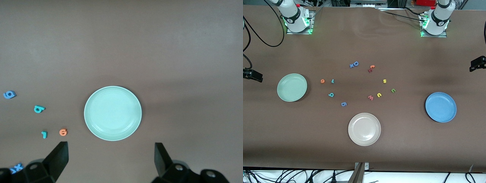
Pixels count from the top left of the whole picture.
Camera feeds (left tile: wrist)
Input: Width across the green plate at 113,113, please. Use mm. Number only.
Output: 201
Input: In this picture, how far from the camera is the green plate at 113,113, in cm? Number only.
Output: 52.8
